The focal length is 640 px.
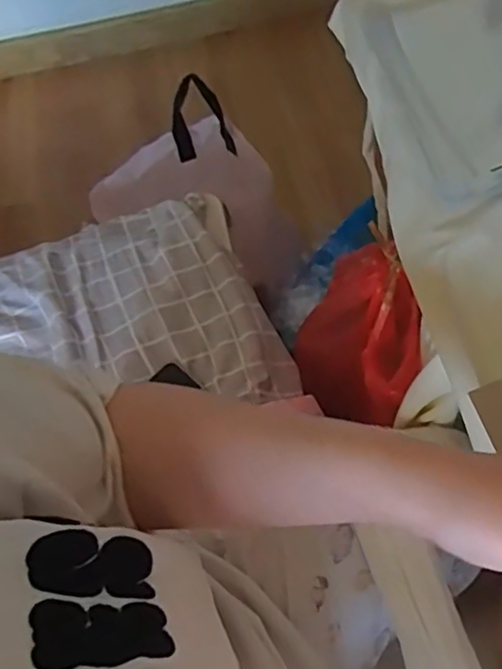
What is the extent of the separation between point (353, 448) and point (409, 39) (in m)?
0.374

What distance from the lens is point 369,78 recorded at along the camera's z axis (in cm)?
56.0

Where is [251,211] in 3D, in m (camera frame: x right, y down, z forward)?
(0.013, -0.238, 1.305)

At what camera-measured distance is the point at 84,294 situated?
94.9 centimetres

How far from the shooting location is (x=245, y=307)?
869 mm

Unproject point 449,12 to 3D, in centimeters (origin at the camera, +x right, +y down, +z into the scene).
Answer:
(17.5, -27.6, 55.5)

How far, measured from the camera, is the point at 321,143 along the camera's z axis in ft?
5.807

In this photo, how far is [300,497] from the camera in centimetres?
34.3

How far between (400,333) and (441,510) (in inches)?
14.54

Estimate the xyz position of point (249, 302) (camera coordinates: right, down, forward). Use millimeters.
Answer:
(5, -40, 871)

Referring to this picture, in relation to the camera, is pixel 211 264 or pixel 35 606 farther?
pixel 211 264

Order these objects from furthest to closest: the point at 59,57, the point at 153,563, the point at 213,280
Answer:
the point at 59,57
the point at 213,280
the point at 153,563

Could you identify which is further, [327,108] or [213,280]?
[327,108]

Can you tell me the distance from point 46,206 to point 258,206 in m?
0.745

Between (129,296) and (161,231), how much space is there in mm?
115

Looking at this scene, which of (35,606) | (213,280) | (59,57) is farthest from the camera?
(59,57)

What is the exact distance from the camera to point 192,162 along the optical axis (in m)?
1.287

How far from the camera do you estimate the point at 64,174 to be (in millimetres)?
1800

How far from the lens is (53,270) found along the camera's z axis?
0.977m

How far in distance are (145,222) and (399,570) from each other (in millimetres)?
668

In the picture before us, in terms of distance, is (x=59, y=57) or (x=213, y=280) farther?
(x=59, y=57)

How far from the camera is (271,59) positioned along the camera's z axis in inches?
69.36

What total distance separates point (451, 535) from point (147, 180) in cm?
108.8
